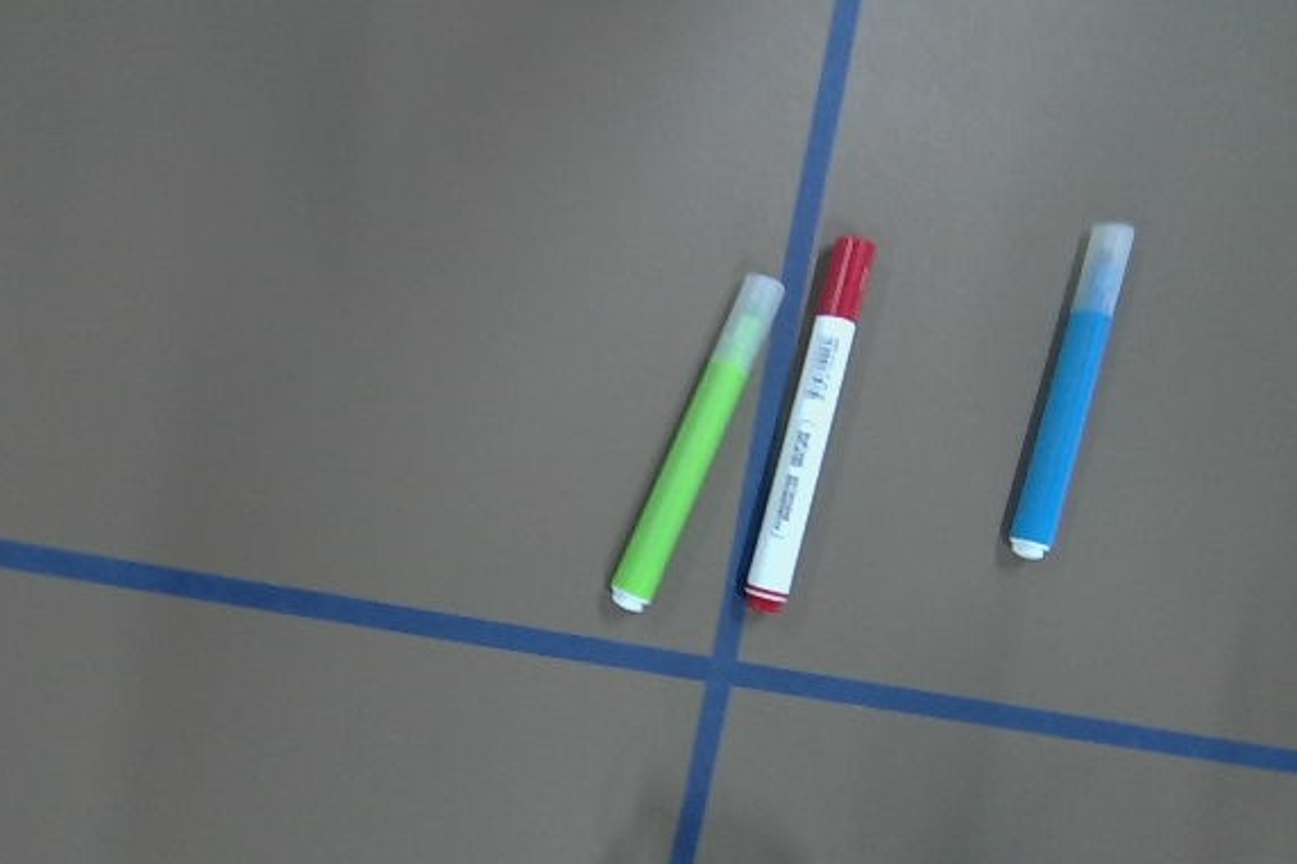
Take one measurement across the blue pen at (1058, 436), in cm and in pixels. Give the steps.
Real span ≈ 13.3 cm
Edge pixels: (1026, 559), (1116, 224)
Span in pixels = √((1116 − 1026)² + (559 − 224)²) = 347 px
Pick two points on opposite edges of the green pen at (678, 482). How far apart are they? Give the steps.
Real span ≈ 13.4 cm
Edge pixels: (624, 609), (768, 276)
Span in pixels = √((768 − 624)² + (609 − 276)²) = 363 px
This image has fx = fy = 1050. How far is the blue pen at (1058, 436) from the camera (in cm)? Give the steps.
Depth = focal length × real span ÷ span in pixels = 1050 × 13.3 ÷ 347 = 40.2 cm
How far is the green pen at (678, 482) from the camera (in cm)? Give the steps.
Depth = focal length × real span ÷ span in pixels = 1050 × 13.4 ÷ 363 = 38.8 cm
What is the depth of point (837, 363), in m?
0.392
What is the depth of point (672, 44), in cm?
38.8
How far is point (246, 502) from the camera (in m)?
0.378
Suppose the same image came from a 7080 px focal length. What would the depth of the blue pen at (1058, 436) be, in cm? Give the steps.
Depth = focal length × real span ÷ span in pixels = 7080 × 13.3 ÷ 347 = 271.4 cm
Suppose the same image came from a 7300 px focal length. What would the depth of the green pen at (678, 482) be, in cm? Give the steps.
Depth = focal length × real span ÷ span in pixels = 7300 × 13.4 ÷ 363 = 269.5 cm
